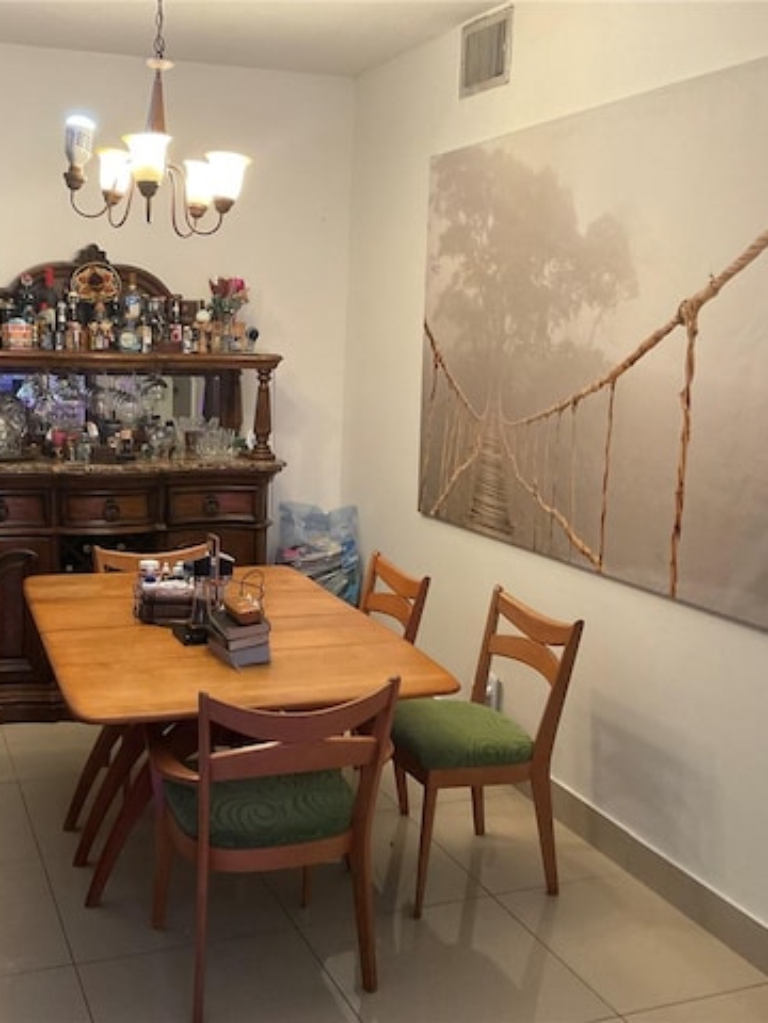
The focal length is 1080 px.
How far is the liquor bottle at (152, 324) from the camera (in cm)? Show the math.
Edges: (152, 297), (151, 351)
Physical span ~ 22.7 cm
Span in the image = sqrt((152 - 151)**2 + (351 - 297)**2) = 54 px
Distance from the camera = focal length * physical span / span in the image = 1080 * 22.7 / 54 = 454.0 cm
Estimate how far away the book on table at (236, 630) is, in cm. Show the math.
Edges: (210, 624), (269, 635)
Physical span ~ 15.0 cm
Span in the image = sqrt((269 - 210)**2 + (635 - 624)**2) = 60 px
Distance from the camera = focal length * physical span / span in the image = 1080 * 15.0 / 60 = 270.0 cm
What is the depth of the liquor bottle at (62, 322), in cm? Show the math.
Edges: (62, 295), (61, 350)
Physical span ~ 21.9 cm
Span in the image = sqrt((62 - 61)**2 + (350 - 295)**2) = 55 px
Distance from the camera = focal length * physical span / span in the image = 1080 * 21.9 / 55 = 430.0 cm
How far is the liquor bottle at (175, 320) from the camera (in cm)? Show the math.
Edges: (174, 295), (176, 351)
Physical span ~ 23.3 cm
Span in the image = sqrt((176 - 174)**2 + (351 - 295)**2) = 56 px
Distance from the camera = focal length * physical span / span in the image = 1080 * 23.3 / 56 = 449.4 cm
